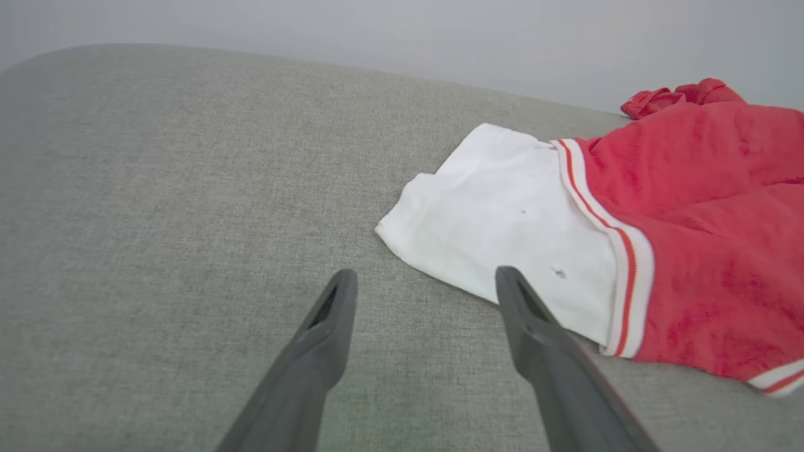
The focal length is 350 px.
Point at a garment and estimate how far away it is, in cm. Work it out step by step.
Position in the image: (483, 215)
Opposite edges: (414, 178), (614, 261)
Size in the image = sqrt((614 - 414)^2 + (261 - 178)^2) = 217 px
Actual size ≈ 11.0 cm
Depth = focal length * actual size / size in the image = 350 * 11.0 / 217 = 17.7 cm
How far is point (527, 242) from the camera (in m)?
0.177
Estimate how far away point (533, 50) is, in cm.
41.9
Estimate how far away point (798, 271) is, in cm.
17.5
